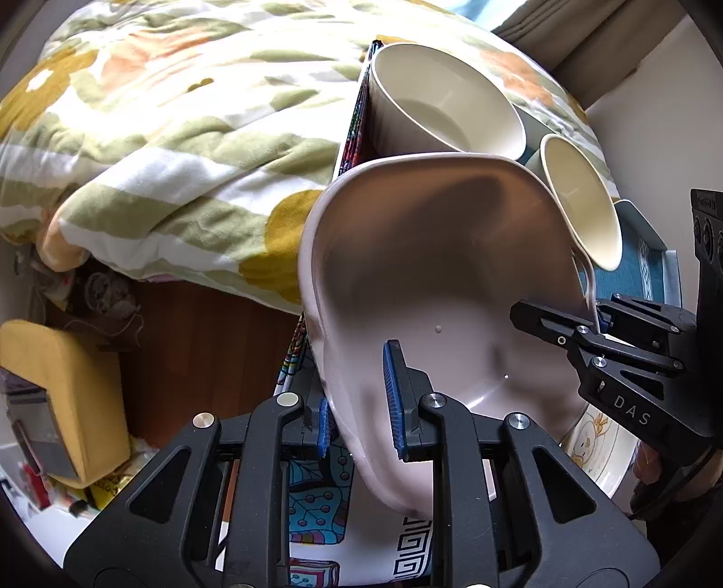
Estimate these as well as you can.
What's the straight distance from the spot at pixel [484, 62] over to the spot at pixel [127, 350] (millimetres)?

About 1359 millimetres

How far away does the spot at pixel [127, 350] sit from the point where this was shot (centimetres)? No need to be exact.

About 63 centimetres

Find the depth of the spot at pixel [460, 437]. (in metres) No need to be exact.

About 0.06 metres

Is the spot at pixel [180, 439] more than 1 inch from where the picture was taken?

Yes

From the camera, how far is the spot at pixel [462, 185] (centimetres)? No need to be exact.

About 12 centimetres

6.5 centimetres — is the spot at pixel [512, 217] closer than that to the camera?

No

